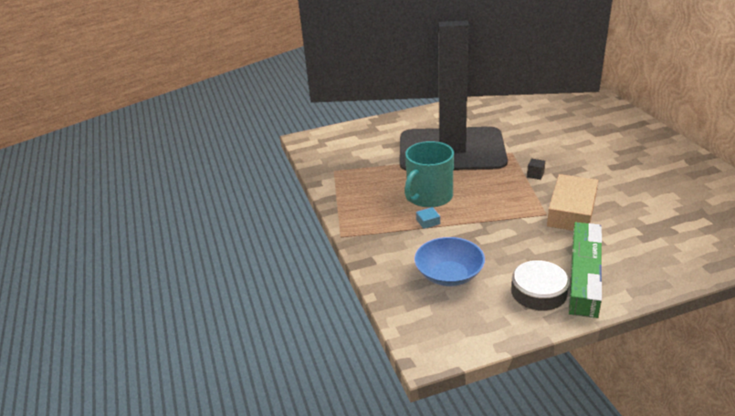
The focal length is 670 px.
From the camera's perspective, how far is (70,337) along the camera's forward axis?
2341 mm

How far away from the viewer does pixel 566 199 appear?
1.173 m

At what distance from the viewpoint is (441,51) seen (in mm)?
1262

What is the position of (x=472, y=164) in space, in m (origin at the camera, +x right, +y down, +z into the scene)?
(0.211, -0.087, 1.342)

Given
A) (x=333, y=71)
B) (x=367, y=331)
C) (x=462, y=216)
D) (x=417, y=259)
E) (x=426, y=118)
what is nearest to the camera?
(x=417, y=259)

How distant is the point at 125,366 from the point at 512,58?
163.5 centimetres

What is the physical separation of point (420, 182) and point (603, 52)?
1.434 feet

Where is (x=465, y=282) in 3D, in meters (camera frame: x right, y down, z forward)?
(0.152, 0.115, 1.035)

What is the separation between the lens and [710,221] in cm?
115.9

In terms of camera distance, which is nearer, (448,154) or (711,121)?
(448,154)

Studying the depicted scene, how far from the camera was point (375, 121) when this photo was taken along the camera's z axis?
1.550 m

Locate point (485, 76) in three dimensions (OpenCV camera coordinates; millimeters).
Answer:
(231, -259, 1314)

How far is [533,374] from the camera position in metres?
2.070

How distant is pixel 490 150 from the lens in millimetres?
1383

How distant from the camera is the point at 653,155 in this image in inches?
53.12

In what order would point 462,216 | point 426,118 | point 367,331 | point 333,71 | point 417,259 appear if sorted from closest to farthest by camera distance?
1. point 417,259
2. point 462,216
3. point 333,71
4. point 426,118
5. point 367,331

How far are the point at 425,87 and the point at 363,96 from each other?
12.4 cm

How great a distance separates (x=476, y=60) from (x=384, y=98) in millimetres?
195

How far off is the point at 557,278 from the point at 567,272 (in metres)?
0.072

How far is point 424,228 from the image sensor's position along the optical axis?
3.898 ft

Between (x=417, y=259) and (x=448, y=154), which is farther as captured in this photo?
(x=448, y=154)

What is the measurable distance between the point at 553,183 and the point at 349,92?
44.2 cm

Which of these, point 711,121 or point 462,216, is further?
point 711,121
